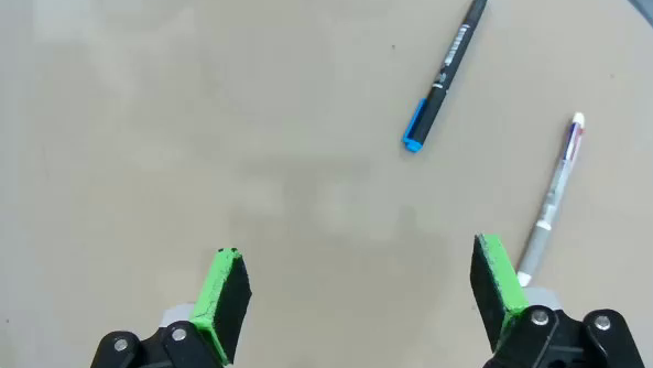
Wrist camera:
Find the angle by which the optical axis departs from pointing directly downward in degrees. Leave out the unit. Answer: 5
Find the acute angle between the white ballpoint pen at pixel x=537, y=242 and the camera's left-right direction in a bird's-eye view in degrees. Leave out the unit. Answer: 66
